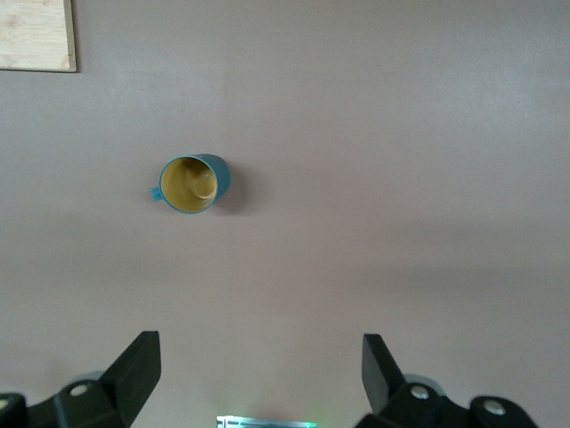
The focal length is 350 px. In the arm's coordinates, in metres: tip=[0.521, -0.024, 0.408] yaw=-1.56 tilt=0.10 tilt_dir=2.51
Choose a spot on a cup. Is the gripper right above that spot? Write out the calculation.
Cup: pixel (192, 184)
Spot straight below the gripper: (293, 201)
Offset right in the image ≈ -0.166 m
Offset up in the image ≈ 0.031 m
Image right, in the arm's axes = (cos(yaw), sin(yaw)) = (cos(-1.56), sin(-1.56)) = (0.011, -1.000)
Image up, in the arm's axes = (-sin(yaw), cos(yaw)) = (1.000, 0.011)
Move = offset right * image right + offset up * image up = -0.166 * (0.011, -1.000) + 0.031 * (1.000, 0.011) = (0.029, 0.166) m
Goal = tip + move = (0.521, -0.024) + (0.029, 0.166) = (0.550, 0.142) m
Length of the move = sqrt(0.029^2 + 0.166^2) = 0.169 m
Lined up (within 0.02 m)? 0.169 >= 0.02, so no
